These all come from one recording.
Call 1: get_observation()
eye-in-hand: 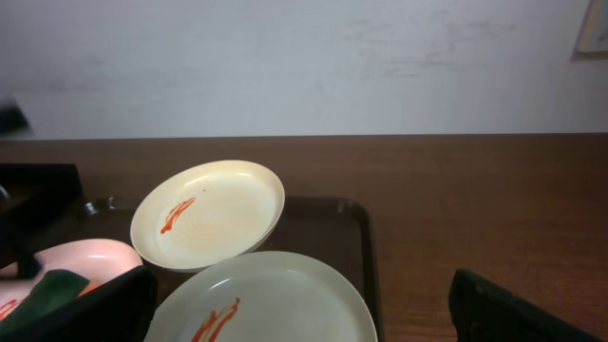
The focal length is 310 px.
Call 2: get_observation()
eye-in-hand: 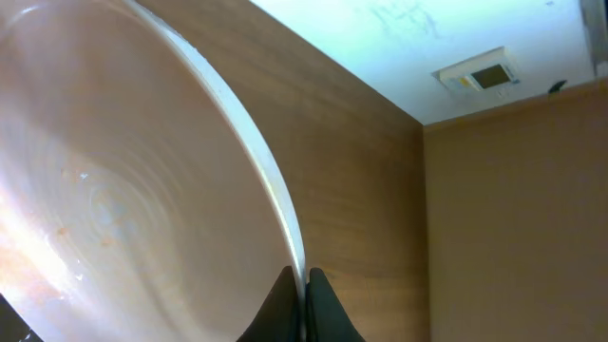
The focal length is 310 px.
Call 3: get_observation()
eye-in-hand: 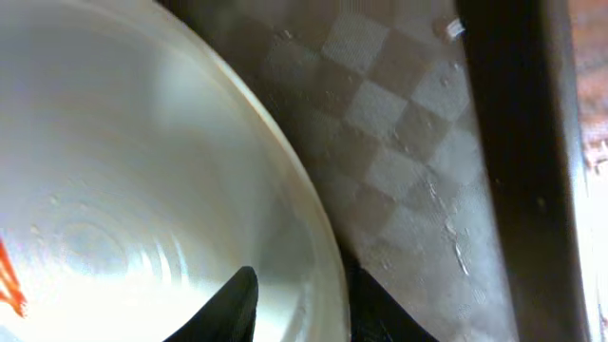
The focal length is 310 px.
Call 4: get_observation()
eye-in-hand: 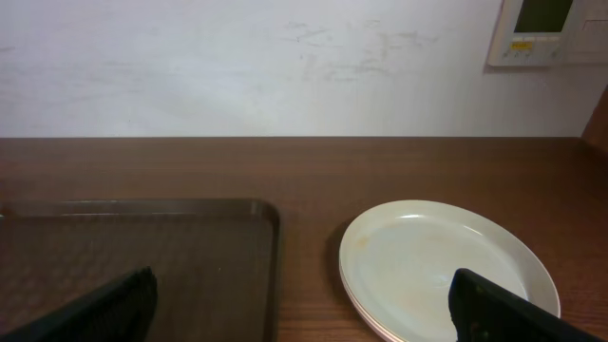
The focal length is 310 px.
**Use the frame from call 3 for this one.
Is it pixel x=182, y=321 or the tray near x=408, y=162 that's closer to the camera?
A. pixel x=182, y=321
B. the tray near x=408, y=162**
B

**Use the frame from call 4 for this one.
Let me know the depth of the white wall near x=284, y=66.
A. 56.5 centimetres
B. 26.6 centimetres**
A

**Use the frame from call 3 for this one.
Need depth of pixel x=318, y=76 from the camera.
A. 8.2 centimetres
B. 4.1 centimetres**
A

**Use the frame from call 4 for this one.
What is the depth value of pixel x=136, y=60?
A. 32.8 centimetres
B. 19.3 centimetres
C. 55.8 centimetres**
C

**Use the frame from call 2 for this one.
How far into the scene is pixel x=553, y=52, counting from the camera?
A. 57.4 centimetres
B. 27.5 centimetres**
A

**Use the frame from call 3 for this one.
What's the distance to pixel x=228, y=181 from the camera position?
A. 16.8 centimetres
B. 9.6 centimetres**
B

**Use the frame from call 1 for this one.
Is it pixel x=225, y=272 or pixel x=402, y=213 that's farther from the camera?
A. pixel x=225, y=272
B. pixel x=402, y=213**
B

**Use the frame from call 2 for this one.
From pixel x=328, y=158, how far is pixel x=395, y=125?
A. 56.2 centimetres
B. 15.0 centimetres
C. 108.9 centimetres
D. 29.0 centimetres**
D

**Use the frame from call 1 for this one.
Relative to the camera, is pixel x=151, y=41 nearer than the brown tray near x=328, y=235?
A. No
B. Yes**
A

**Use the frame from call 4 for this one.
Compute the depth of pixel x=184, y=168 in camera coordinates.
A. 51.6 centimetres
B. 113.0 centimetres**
A

